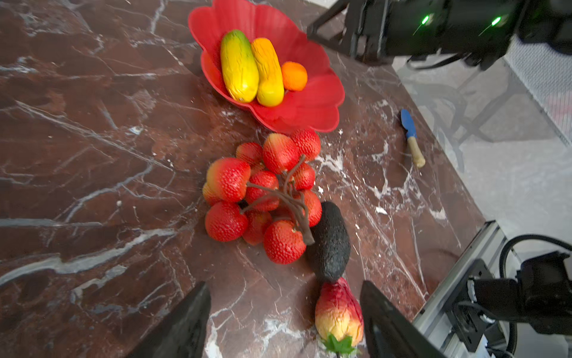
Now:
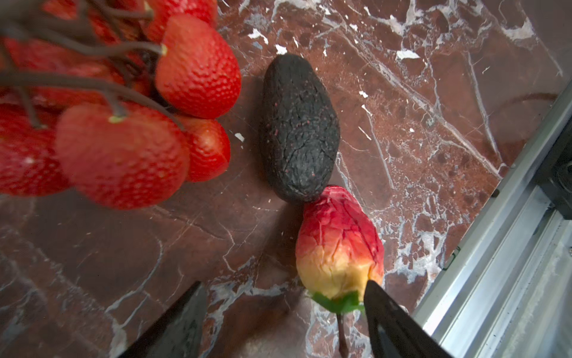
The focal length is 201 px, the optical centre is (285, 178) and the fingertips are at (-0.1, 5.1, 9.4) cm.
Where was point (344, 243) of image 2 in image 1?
[348, 309]
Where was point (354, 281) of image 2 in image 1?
[351, 331]
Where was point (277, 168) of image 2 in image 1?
[323, 260]
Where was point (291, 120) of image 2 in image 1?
[333, 239]
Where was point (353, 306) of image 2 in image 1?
[347, 348]
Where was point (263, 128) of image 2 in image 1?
[317, 237]
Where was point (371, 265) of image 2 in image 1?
[359, 325]
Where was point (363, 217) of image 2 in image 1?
[355, 299]
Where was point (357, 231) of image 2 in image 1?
[353, 305]
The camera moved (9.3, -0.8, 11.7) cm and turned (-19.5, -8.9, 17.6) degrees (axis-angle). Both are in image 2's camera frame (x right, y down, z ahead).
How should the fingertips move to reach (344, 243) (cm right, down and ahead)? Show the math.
Same point in image 1: (348, 309)
Lens distortion: small
Without the rotation = (348, 309) rotated by (19.5, 8.9, -17.6) degrees = (399, 206)
Disparity in x = 399 - 344 = 55 px
Pixels from centre = 399 - 285 = 114 px
Depth = (focal length · move right - pixels from centre · move ahead) / disparity = (201 · 9.3 - 114 · 11.7) / 55 = (1869.3 - 1333.8) / 55 = 535.5 / 55 = 9.7 cm
Right of the camera ≈ 2.9 cm
Down from the camera ≈ 3.0 cm
From the fingertips = (right, down, depth) - fingertips = (2.9, 3.0, 9.7) - (-0.1, 5.1, 9.4) = (3.0, -2.1, 0.3) cm
Would the fingertips close on that exact spot? maybe
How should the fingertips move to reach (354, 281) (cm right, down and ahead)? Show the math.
Same point in image 1: (351, 331)
Lens distortion: small, but non-square pixels can throw off triangulation
Depth ≈ 10.0 cm
Right of the camera ≈ 3.5 cm
Down from the camera ≈ 4.8 cm
From the fingertips = (right, down, depth) - fingertips = (3.5, 4.8, 10.0) - (-0.1, 5.1, 9.4) = (3.6, -0.3, 0.6) cm
Would the fingertips close on that exact spot? maybe
